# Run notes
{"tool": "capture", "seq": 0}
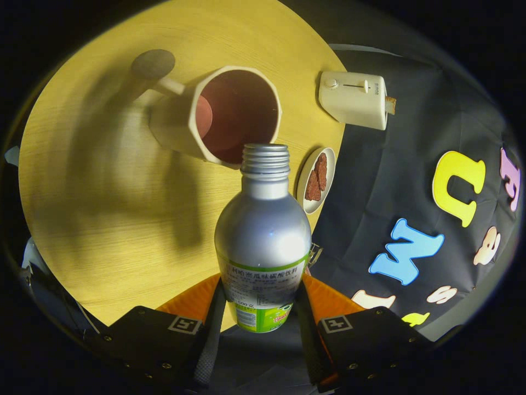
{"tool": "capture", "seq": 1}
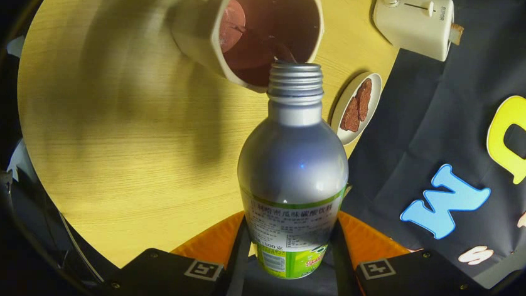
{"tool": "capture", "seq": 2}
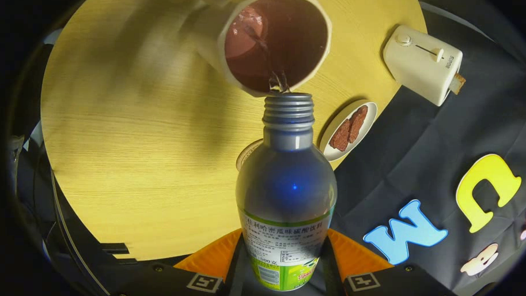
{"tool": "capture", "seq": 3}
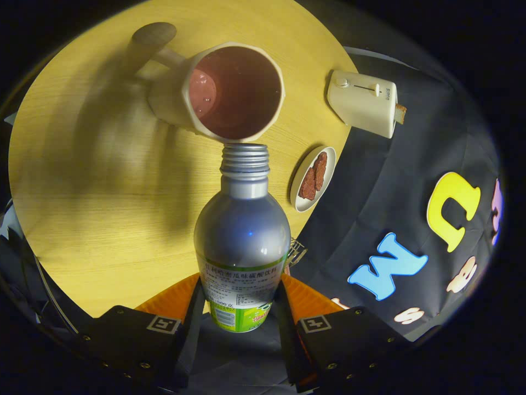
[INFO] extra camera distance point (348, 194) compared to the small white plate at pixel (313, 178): 22.6 cm.
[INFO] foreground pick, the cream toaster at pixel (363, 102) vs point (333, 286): The cream toaster at pixel (363, 102).
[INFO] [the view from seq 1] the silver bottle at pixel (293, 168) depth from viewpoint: 8.8 cm.
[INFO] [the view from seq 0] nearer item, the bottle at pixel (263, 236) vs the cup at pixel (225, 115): The bottle.
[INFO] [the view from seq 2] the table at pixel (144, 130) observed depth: 20.6 cm.
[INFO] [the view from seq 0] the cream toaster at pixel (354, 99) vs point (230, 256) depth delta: 20.9 cm.
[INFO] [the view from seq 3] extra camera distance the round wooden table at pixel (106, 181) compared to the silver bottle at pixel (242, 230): 6.1 cm.
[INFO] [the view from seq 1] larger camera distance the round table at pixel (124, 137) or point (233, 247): The round table at pixel (124, 137).
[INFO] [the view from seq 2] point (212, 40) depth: 10.1 cm.
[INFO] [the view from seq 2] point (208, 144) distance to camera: 27.4 cm.
